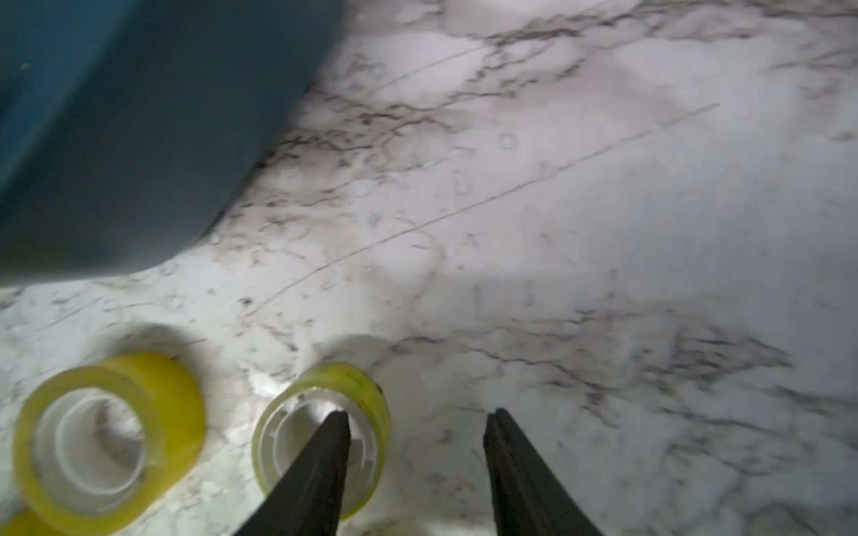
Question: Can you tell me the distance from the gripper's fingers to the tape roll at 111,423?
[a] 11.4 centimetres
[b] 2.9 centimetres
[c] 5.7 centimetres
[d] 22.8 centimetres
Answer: a

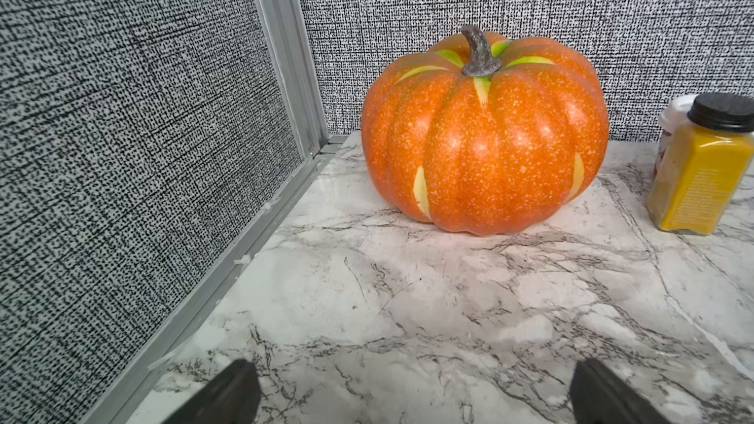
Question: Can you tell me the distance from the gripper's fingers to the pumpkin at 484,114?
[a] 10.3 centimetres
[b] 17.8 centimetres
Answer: b

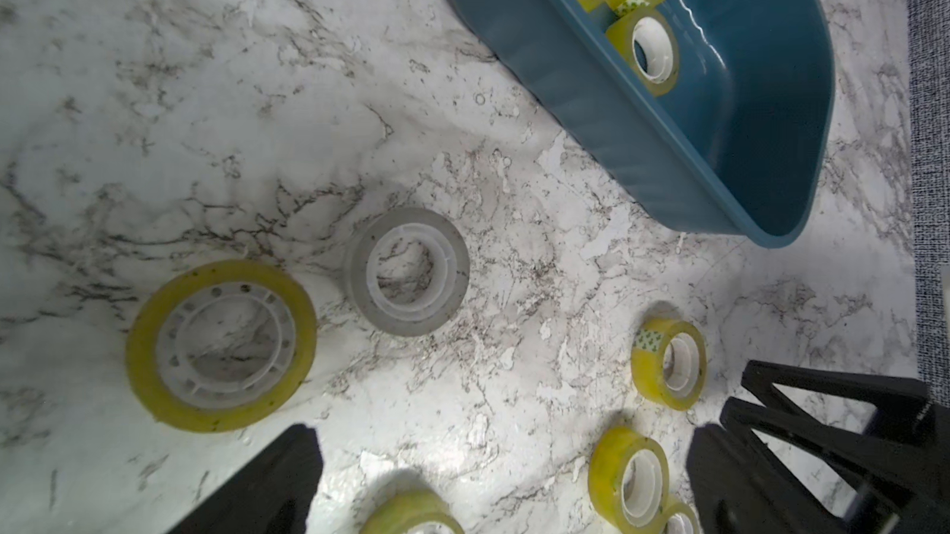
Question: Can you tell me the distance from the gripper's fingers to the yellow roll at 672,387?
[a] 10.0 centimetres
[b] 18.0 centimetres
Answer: b

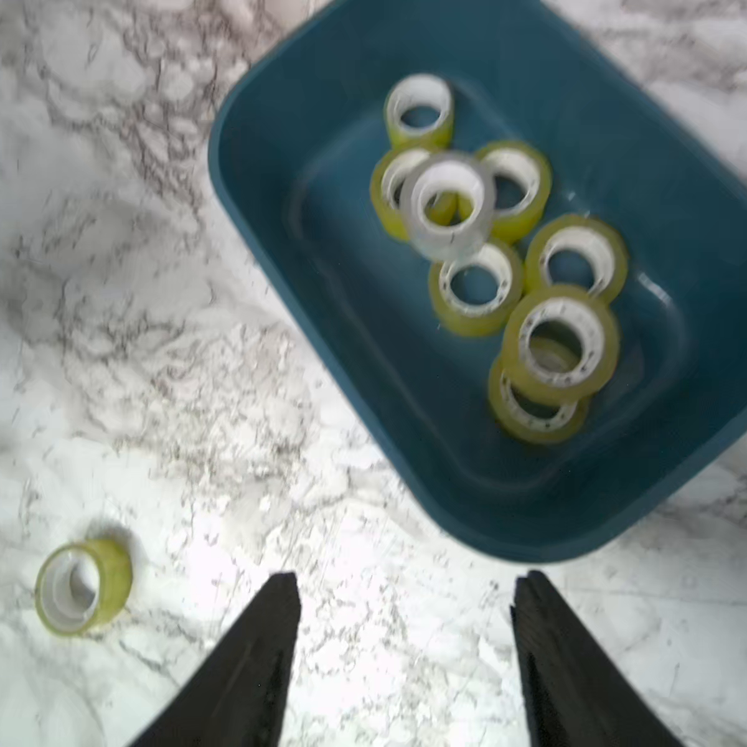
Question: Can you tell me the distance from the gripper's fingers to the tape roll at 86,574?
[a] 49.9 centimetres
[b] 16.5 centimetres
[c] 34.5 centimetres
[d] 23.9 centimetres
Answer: d

